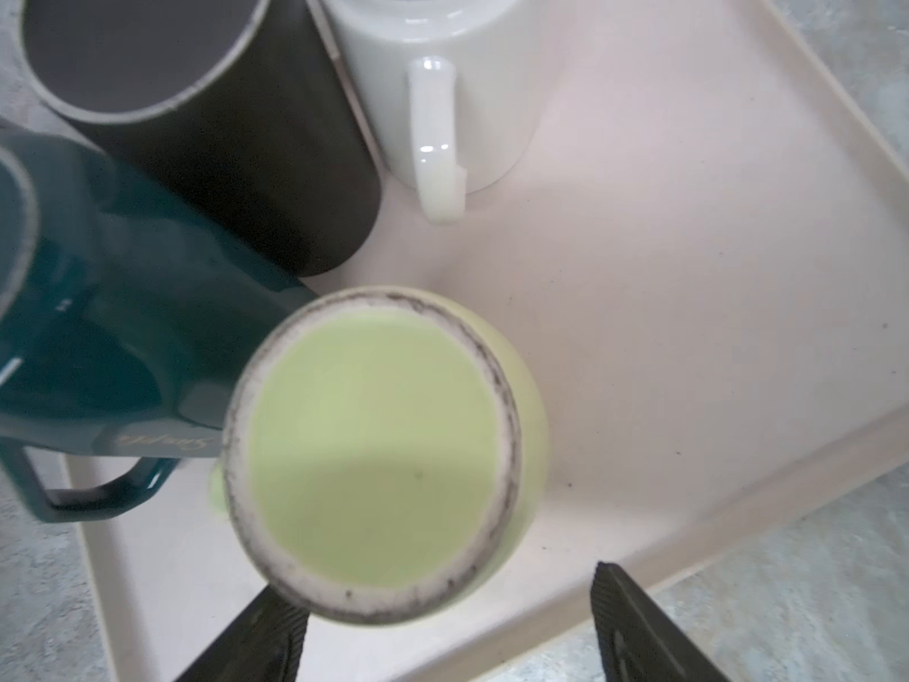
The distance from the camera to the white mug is 120 millimetres.
